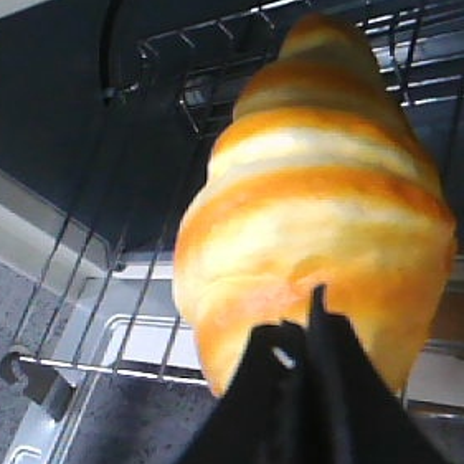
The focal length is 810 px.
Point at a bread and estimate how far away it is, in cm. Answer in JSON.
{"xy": [316, 197], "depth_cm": 19.4}
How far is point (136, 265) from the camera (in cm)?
35.1
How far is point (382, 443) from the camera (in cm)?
8.0
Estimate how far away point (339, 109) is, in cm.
21.4
